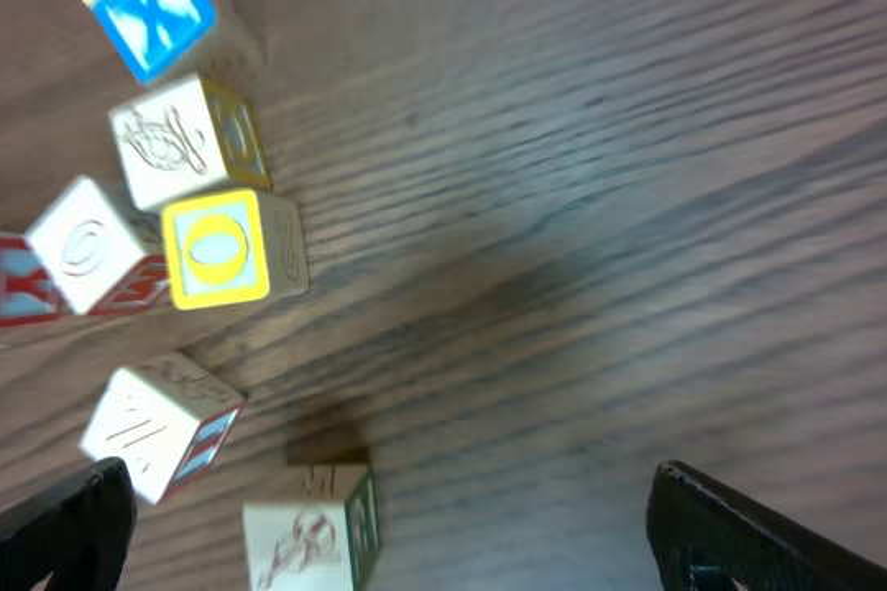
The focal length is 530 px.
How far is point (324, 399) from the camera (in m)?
0.172
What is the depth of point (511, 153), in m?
0.156
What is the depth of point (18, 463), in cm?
20.0
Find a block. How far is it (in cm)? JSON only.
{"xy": [311, 522], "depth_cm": 14.2}
